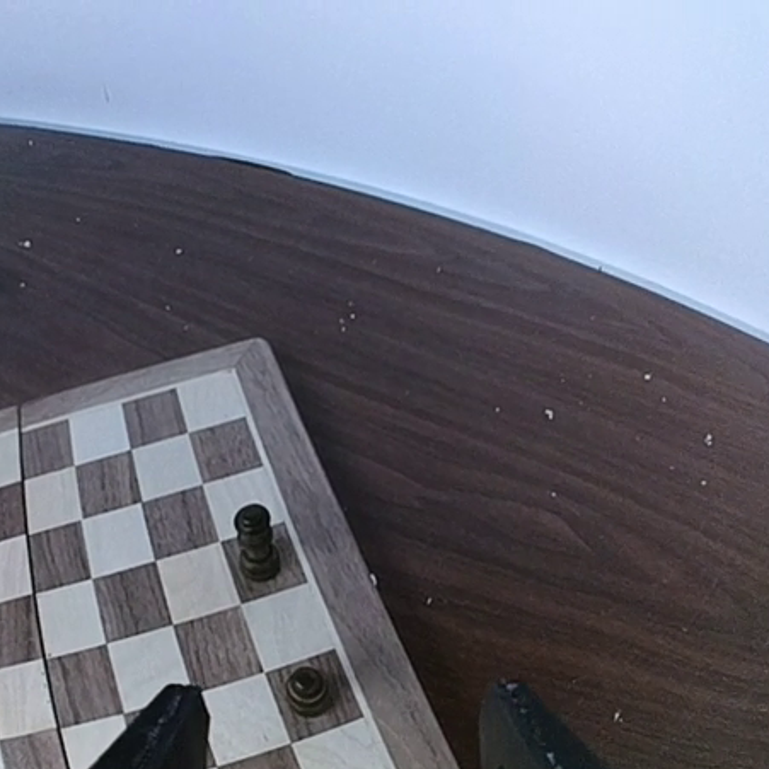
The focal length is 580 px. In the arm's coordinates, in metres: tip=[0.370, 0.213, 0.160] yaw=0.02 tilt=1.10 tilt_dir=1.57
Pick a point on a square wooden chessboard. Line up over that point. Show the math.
Square wooden chessboard: at (72, 558)
Going straight down, the gripper lands at: (338, 763)
Gap right in the picture ~ -0.117 m
Gap up in the picture ~ 0.081 m
Picture right, in the arm's axes = (cos(yaw), sin(yaw)) = (cos(0.02), sin(0.02)) = (1.000, 0.020)
Picture up, in the arm's axes = (-sin(yaw), cos(yaw)) = (-0.020, 1.000)
Move = gap right * picture right + gap up * picture up = -0.117 * (1.000, 0.020) + 0.081 * (-0.020, 1.000) = (-0.119, 0.079) m
Target = tip + move = (0.370, 0.213) + (-0.119, 0.079) = (0.251, 0.292) m
Distance to move = sqrt((-0.119)**2 + 0.079**2) = 0.143 m
Lined up before moving (within 0.02 m)? 0.143 >= 0.02, so no
